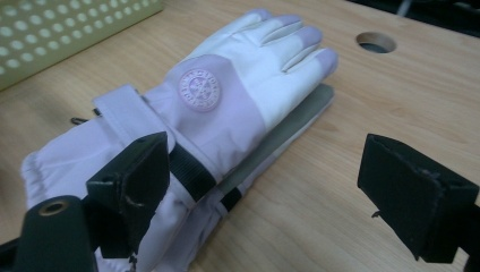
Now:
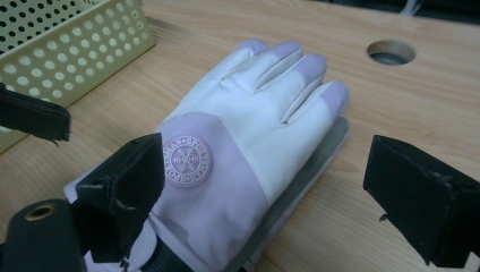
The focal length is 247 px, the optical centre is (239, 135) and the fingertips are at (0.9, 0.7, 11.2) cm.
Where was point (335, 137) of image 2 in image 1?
[322, 99]
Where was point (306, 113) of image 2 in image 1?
[302, 67]
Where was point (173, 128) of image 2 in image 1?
[190, 65]
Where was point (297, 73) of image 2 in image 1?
[297, 37]
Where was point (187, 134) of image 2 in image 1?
[203, 68]
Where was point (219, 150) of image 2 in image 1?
[227, 86]
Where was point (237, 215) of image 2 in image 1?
[240, 135]
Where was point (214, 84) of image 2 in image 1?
[226, 36]
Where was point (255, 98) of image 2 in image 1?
[261, 50]
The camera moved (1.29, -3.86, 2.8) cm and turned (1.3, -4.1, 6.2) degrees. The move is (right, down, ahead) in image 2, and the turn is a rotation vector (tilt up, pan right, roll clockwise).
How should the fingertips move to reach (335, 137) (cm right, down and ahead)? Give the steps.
Match in image 1: (322, 99)
Lens distortion: small
Without the rotation = (322, 99) rotated by (-1.3, 4.1, -6.2) degrees = (338, 94)
Shift in y = 94 - 137 = -43 px
Pixels from centre = 94 - 135 = -41 px
Depth = (focal length * move down - pixels from centre * move ahead) / shift = (247 * (-3.86) - (-41) * 2.8) / (-43) = (-953.42 - (-114.8)) / (-43) = -838.62 / (-43) = 19.5 cm
Right of the camera = (x - centre x) * depth / focal length = (335 - 239) * 19.5 / 247 = 7.6 cm
Down from the camera = (y - centre y) * depth / focal length = (137 - 135) * 19.5 / 247 = 0.2 cm
Offset = (right, down, depth) - fingertips = (7.6, 0.2, 19.5) - (0.9, 0.7, 11.2) = (6.7, -0.5, 8.3) cm
Is that point where the fingertips would close? no
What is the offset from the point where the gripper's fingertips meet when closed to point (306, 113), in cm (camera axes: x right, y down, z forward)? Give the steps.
Match in image 1: (302, 67)
Lens distortion: small
Without the rotation = (302, 67) rotated by (-1.3, 4.1, -6.2) degrees = (313, 64)
Shift in y = 64 - 113 = -49 px
Pixels from centre = 64 - 135 = -71 px
Depth = (focal length * move down - pixels from centre * move ahead) / shift = (247 * (-3.86) - (-71) * 2.8) / (-49) = (-953.42 - (-198.8)) / (-49) = -754.62 / (-49) = 15.4 cm
Right of the camera = (x - centre x) * depth / focal length = (306 - 239) * 15.4 / 247 = 4.2 cm
Down from the camera = (y - centre y) * depth / focal length = (113 - 135) * 15.4 / 247 = -1.4 cm
Offset = (right, down, depth) - fingertips = (4.2, -1.4, 15.4) - (0.9, 0.7, 11.2) = (3.3, -2.1, 4.2) cm
Is that point where the fingertips would close? no
